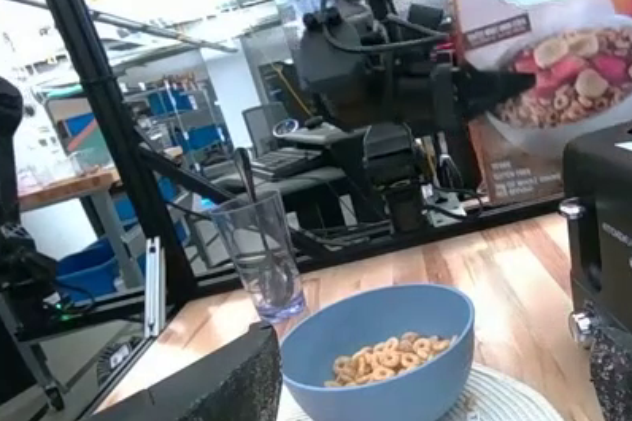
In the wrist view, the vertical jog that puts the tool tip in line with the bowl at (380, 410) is 143 mm down.
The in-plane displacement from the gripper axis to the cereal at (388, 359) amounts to 11 mm to the left and 148 mm down.
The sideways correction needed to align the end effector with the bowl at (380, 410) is 16 mm to the left.
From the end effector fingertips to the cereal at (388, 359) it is 281 mm.
